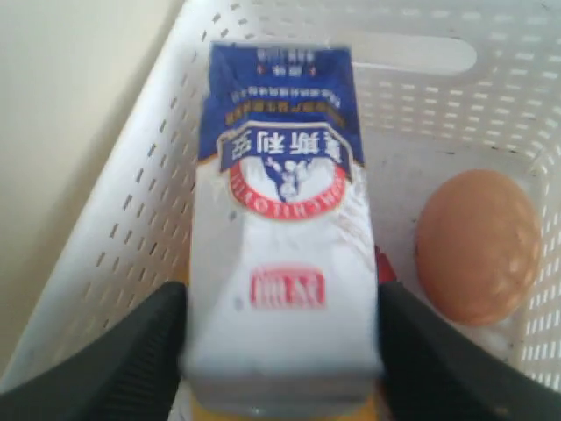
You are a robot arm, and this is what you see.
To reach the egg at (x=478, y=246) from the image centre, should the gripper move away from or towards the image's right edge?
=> towards
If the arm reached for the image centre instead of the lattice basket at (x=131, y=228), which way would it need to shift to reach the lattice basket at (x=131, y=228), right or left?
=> left
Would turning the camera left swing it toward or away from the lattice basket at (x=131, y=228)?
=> toward
